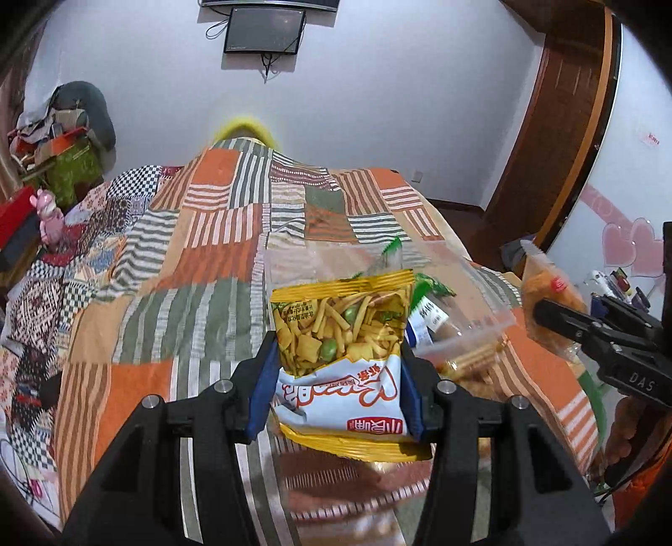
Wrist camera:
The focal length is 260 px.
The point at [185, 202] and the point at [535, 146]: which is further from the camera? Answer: the point at [535, 146]
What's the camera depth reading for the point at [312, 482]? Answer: 166 mm
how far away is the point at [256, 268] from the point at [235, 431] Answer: 336 mm
